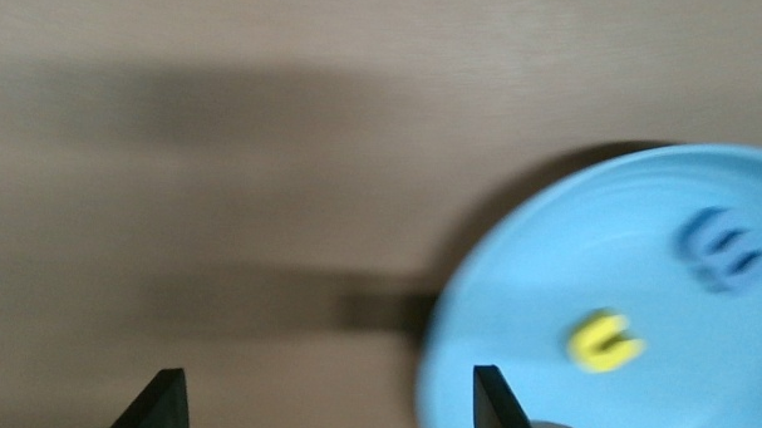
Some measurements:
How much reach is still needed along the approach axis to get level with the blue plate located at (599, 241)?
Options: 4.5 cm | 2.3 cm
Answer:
4.5 cm
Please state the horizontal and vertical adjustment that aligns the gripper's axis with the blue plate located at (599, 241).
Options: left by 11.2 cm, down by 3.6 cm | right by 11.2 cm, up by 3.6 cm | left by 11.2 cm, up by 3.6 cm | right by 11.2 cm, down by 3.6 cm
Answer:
right by 11.2 cm, up by 3.6 cm
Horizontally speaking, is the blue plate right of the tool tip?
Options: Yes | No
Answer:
Yes
